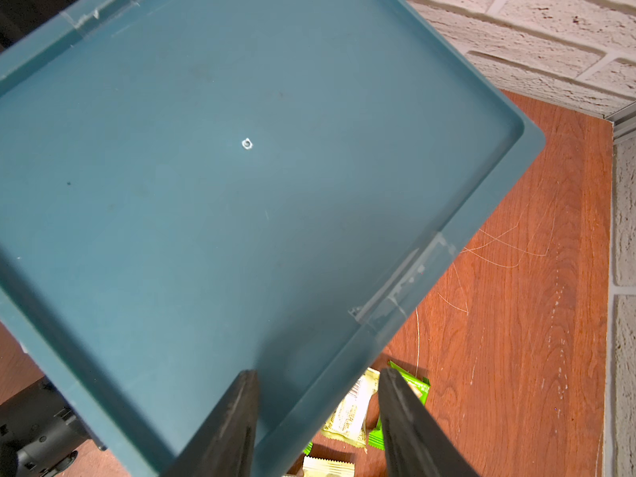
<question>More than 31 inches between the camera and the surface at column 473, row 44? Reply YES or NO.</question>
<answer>NO.</answer>
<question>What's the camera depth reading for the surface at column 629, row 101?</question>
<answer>15.1 inches.</answer>
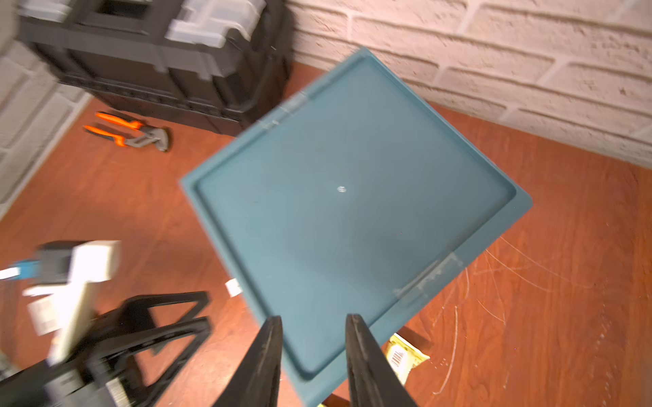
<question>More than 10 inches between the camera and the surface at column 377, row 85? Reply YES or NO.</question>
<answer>NO.</answer>
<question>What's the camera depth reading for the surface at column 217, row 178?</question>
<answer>7.7 inches.</answer>
